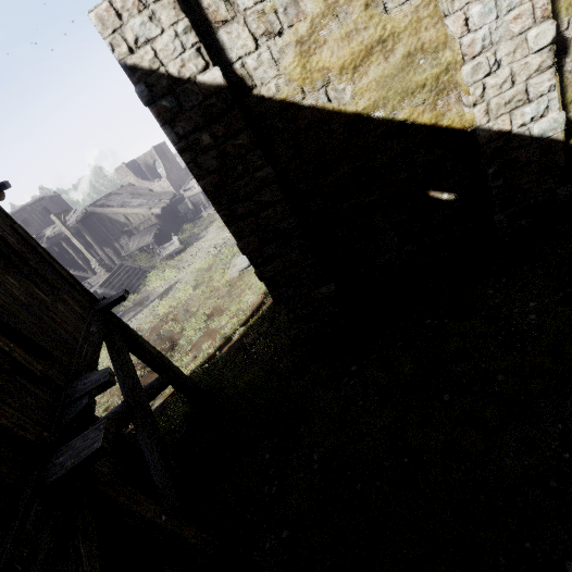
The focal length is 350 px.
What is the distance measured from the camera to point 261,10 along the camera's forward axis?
5358mm

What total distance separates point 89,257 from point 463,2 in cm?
2524

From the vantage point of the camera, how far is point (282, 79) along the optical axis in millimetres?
5792

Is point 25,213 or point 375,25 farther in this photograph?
point 25,213

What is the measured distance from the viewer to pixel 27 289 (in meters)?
5.66

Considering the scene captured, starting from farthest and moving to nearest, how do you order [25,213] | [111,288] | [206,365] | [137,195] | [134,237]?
[25,213] → [137,195] → [134,237] → [111,288] → [206,365]

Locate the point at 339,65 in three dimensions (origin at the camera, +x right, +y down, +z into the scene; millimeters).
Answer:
(876, -3521, 5599)

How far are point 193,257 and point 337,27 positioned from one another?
19.8 m

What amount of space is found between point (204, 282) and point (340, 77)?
46.8 ft

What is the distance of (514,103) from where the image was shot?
545cm

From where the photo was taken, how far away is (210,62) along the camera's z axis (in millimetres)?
5511

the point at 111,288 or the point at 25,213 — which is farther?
the point at 25,213

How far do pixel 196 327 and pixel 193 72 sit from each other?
11818 mm

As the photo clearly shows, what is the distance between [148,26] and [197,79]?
90 centimetres

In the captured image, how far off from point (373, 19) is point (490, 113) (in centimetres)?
238

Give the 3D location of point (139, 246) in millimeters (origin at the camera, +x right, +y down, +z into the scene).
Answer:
(-12183, -3290, 30185)

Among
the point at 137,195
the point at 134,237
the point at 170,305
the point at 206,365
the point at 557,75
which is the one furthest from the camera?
the point at 137,195

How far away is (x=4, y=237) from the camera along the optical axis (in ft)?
19.8

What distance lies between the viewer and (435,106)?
5.82m

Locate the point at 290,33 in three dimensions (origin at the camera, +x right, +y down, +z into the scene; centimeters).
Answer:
(9, -390, 547)

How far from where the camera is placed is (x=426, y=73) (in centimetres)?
556

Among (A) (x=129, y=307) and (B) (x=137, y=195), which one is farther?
(B) (x=137, y=195)

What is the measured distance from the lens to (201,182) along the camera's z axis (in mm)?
6448
